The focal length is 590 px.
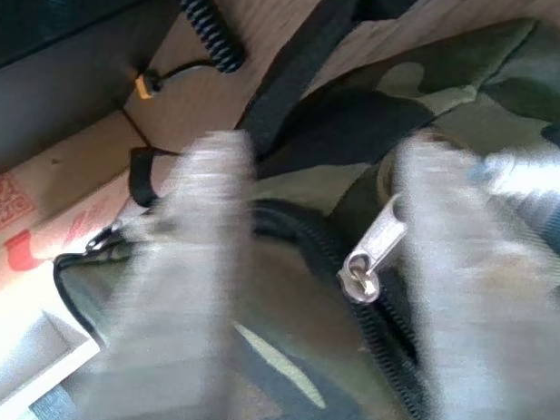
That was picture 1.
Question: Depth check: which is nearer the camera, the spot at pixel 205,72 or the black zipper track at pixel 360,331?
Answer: The black zipper track at pixel 360,331.

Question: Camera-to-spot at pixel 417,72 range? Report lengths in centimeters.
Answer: I'd estimate 25.2 cm.

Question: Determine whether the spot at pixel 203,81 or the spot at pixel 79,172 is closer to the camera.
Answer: The spot at pixel 203,81 is nearer.

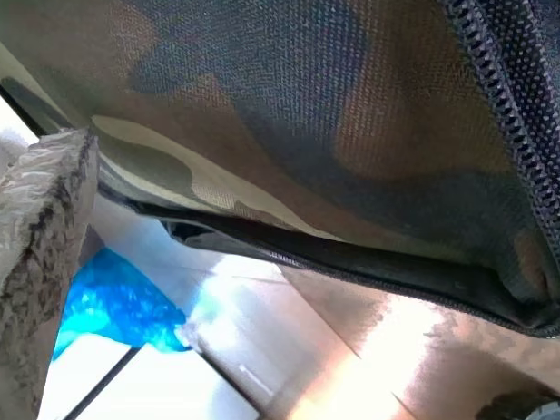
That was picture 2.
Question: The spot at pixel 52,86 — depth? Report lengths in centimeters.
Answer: It's about 25.6 cm away.

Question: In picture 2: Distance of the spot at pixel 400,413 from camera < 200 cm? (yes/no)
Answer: Yes

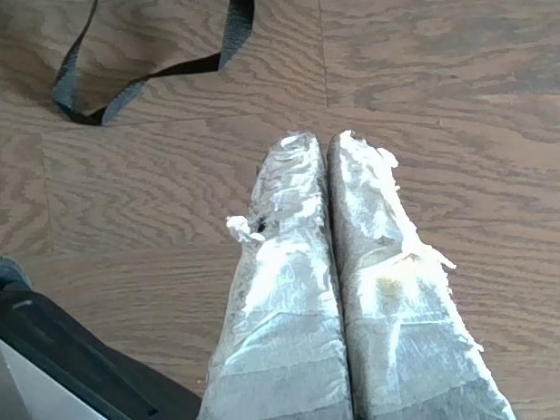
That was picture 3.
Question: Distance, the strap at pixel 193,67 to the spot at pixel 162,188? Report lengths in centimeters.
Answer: Around 12.9 cm, point to point.

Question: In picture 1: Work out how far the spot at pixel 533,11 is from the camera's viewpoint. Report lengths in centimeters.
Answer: 25.6 cm.

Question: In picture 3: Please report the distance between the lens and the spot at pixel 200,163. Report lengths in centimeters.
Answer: Roughly 59.8 cm.

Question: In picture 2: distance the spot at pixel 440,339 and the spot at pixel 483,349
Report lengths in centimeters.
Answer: Just about 6.2 cm.

